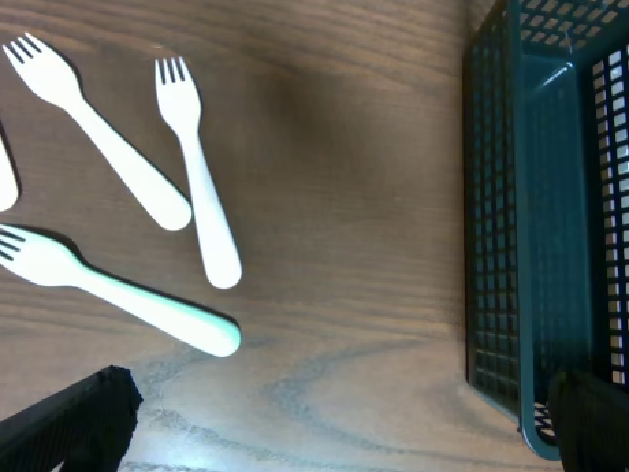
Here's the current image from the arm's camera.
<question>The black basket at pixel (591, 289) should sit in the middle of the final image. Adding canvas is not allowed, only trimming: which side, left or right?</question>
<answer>Left</answer>
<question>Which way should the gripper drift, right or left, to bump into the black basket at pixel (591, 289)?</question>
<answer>Right</answer>
